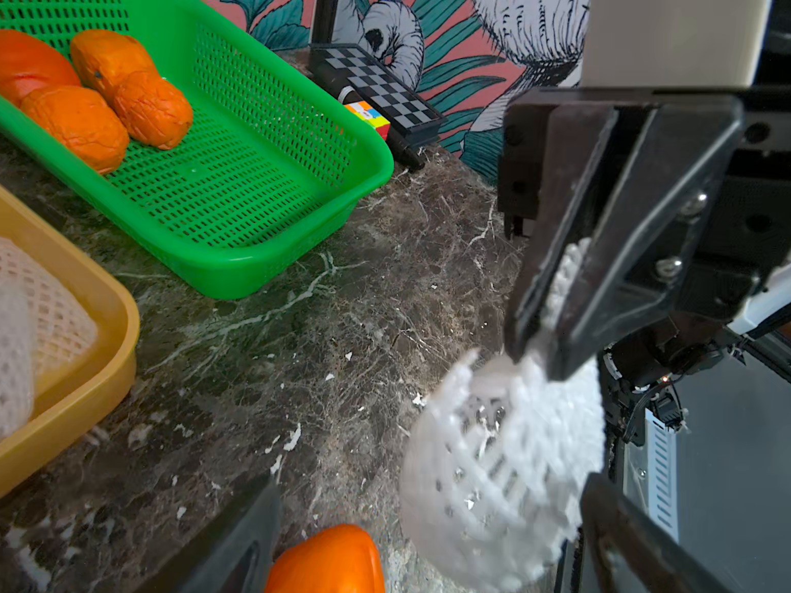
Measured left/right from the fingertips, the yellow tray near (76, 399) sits nineteen centimetres left.
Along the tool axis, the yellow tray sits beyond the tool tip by eight centimetres.
